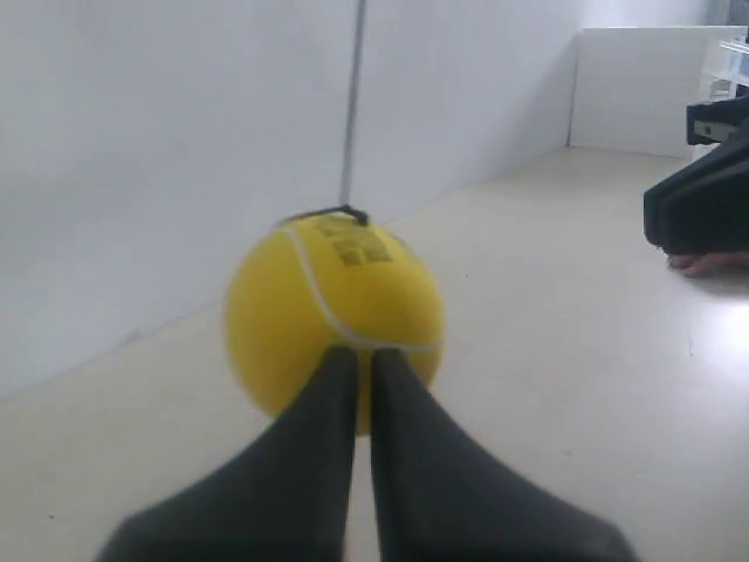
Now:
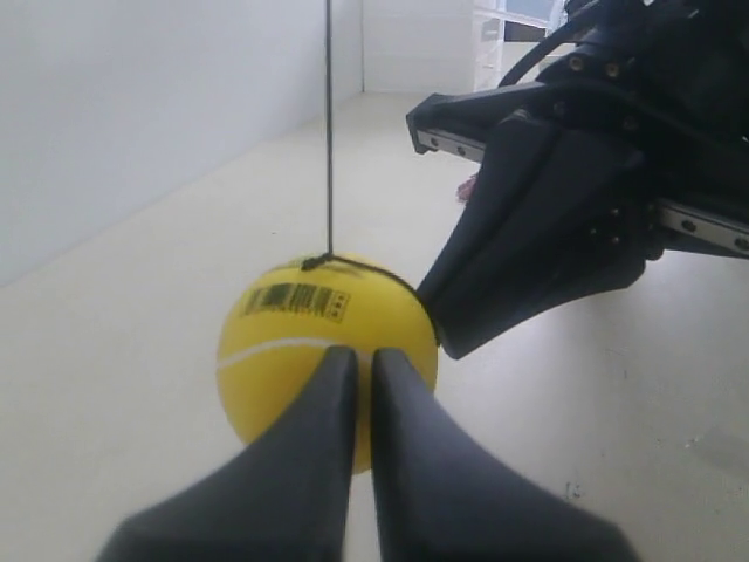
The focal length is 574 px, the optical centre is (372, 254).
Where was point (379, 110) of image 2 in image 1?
[584, 165]
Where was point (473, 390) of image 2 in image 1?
[666, 466]
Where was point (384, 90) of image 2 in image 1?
[590, 145]
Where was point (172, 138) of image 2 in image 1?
[386, 177]
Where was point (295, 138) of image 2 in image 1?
[494, 185]
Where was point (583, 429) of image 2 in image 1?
out of view
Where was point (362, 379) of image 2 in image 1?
on the gripper
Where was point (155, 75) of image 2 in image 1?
[382, 121]
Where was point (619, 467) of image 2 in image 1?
out of view
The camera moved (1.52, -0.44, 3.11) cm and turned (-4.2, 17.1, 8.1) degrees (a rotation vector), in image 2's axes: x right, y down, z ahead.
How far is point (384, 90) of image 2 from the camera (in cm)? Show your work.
In image 1: (590, 145)
Lens distortion: small
With the camera's turn undone = (590, 145) rotated by (4.2, -17.1, -8.1) degrees = (392, 92)
Shift in x = 392 − 384 = 8 px, too small to triangulate
Depth by eye ≈ 118.0 cm
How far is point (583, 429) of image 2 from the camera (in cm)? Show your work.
In image 1: out of view, so can't triangulate
Depth by eye ≈ 33.4 cm
